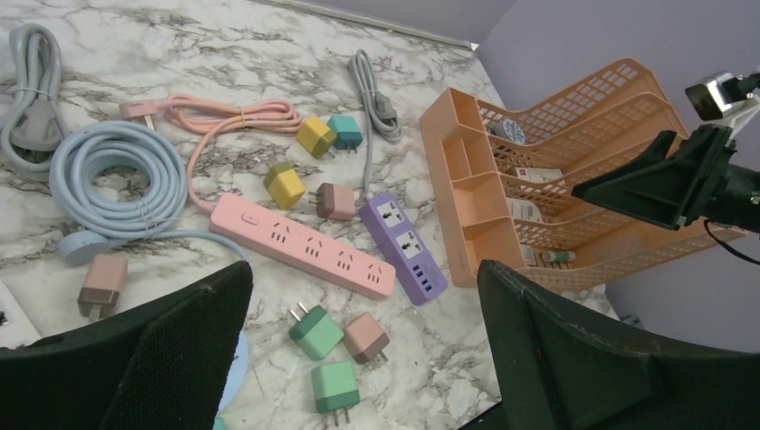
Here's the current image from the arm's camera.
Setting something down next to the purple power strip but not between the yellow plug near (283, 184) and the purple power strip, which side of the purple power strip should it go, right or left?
right
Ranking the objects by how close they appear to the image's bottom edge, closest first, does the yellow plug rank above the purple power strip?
no
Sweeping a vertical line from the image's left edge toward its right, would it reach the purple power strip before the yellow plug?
no
